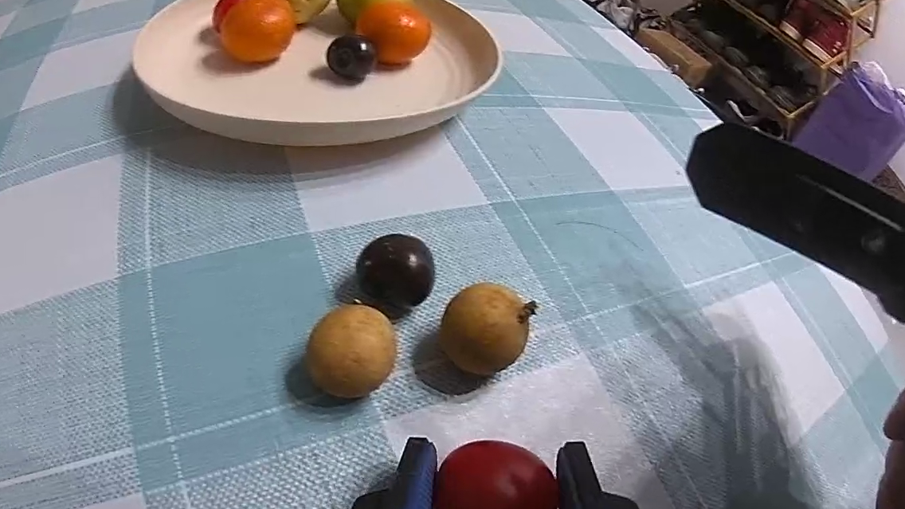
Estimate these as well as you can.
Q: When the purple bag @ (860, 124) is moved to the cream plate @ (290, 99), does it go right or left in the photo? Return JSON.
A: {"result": "left"}
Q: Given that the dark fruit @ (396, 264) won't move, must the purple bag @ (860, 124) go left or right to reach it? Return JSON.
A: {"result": "left"}
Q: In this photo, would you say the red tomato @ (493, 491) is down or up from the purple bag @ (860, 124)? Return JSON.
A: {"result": "down"}
